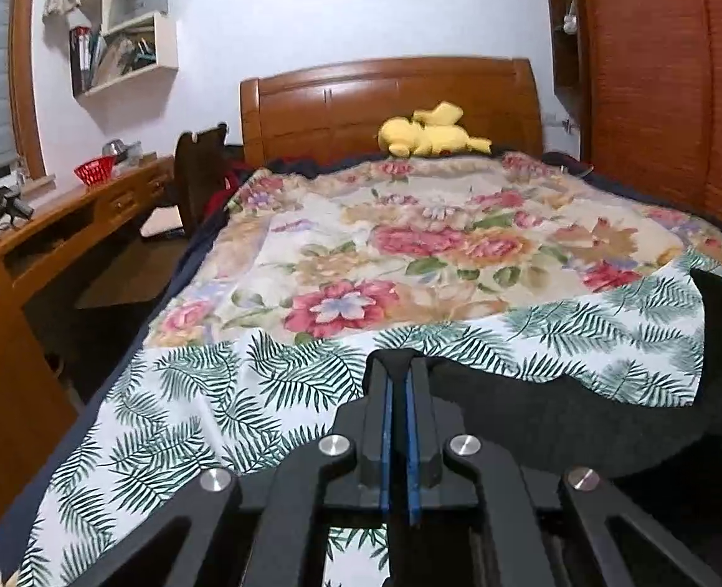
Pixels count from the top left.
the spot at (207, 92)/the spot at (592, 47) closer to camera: the spot at (592, 47)
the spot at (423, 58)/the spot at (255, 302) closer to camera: the spot at (255, 302)
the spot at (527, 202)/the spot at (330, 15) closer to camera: the spot at (527, 202)
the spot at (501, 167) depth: 1.45 metres
